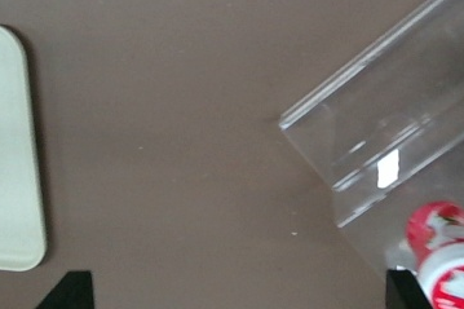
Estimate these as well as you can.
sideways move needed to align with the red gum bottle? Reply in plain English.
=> Close to 12.2cm right.
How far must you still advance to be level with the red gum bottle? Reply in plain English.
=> Approx. 14.2cm.
